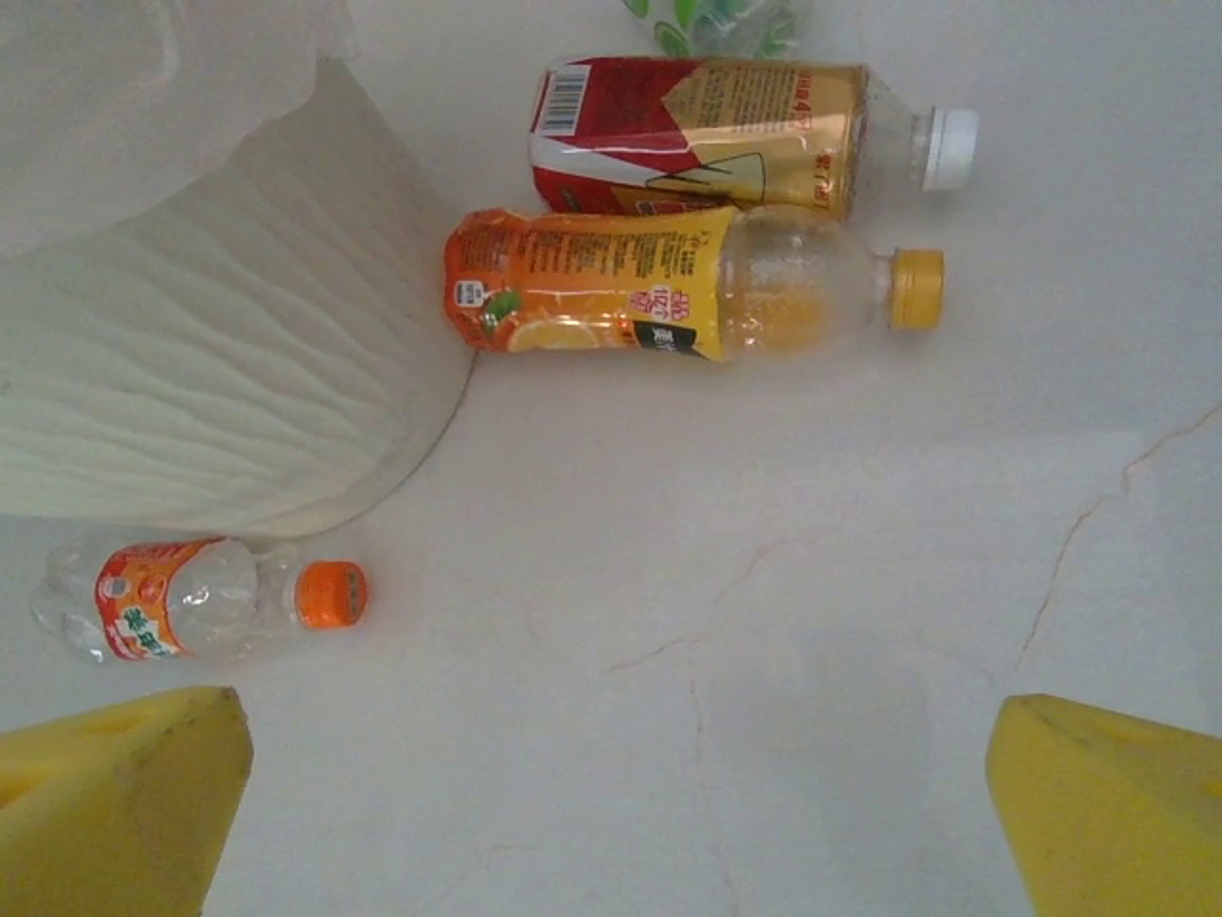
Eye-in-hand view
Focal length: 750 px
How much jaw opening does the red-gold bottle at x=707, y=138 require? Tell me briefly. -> The red-gold bottle at x=707, y=138 is approximately 5.7 cm in width.
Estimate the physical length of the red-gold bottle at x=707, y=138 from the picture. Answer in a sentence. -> The length of the red-gold bottle at x=707, y=138 is about 17.8 cm.
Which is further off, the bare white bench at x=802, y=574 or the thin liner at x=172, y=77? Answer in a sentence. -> Between the thin liner at x=172, y=77 and the bare white bench at x=802, y=574, the one that lies farther from the camera is the bare white bench.
